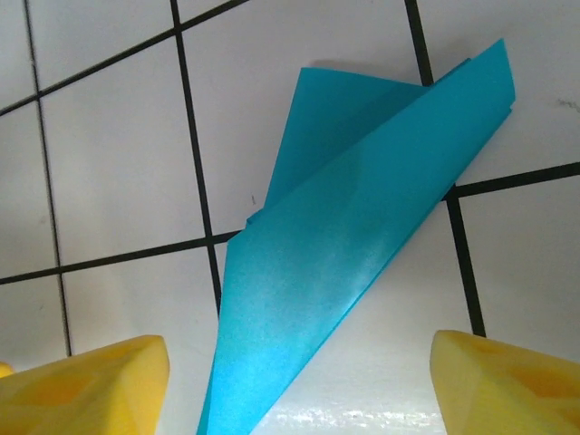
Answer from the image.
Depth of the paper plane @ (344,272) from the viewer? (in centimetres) The depth is 12.2 cm.
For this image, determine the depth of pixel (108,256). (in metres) It's roughly 0.182 m from the lens.
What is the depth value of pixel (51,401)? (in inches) Pixel (51,401) sits about 2.6 in away.
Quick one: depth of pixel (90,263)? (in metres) I'd estimate 0.187 m.
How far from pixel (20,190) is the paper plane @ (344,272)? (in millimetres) roughly 200 mm
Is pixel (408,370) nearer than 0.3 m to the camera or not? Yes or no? Yes
